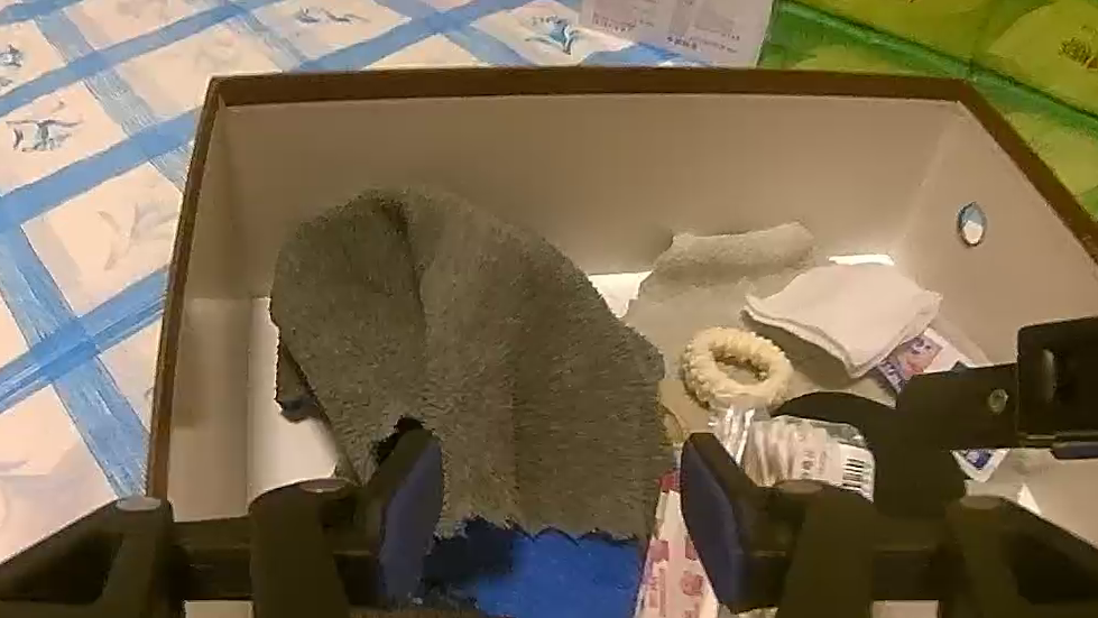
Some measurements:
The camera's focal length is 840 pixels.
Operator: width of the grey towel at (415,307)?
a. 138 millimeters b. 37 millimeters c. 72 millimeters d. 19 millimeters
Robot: a. 138 millimeters
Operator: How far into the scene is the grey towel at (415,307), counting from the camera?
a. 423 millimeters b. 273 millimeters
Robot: b. 273 millimeters
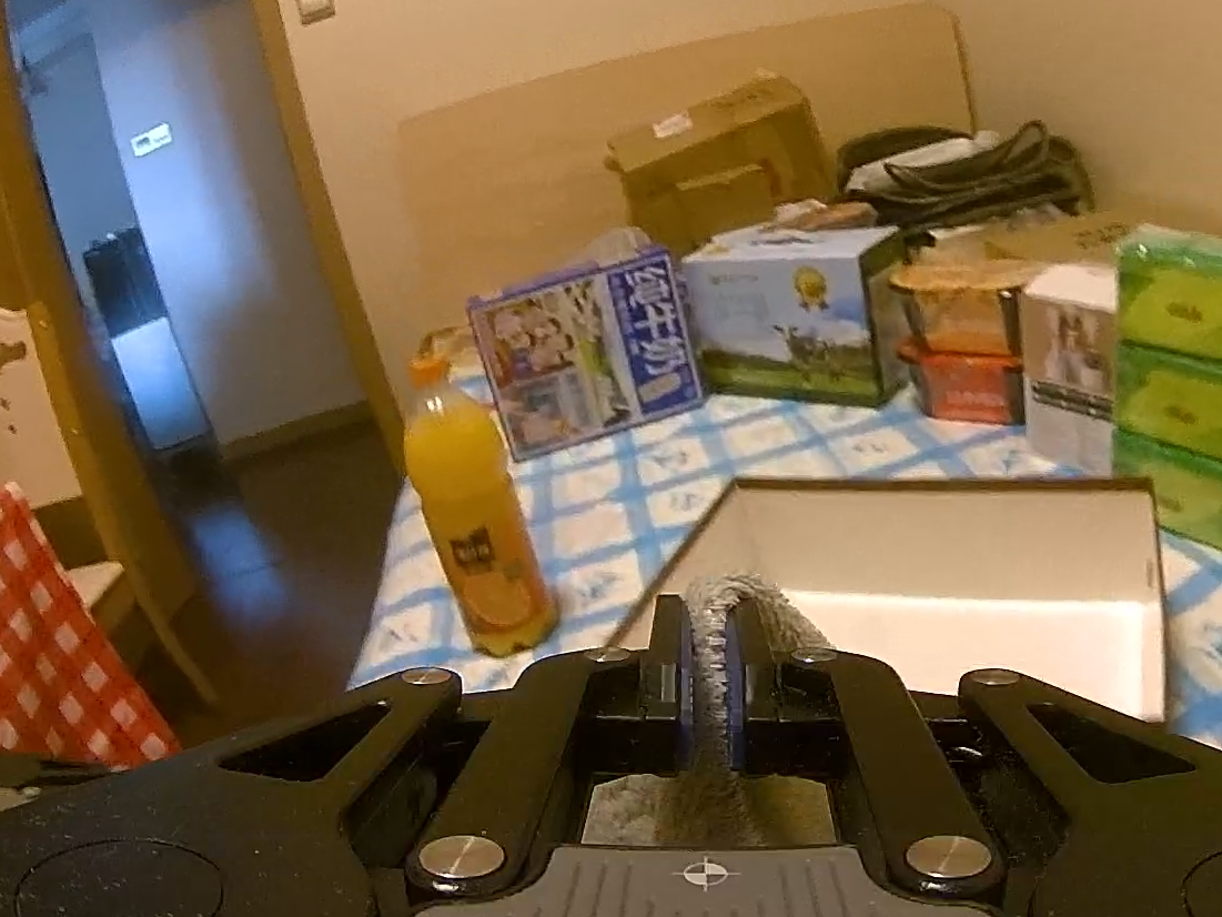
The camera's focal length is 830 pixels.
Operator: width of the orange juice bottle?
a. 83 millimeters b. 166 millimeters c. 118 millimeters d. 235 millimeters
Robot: a. 83 millimeters
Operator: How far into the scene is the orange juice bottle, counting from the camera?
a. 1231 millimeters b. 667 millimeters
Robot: b. 667 millimeters
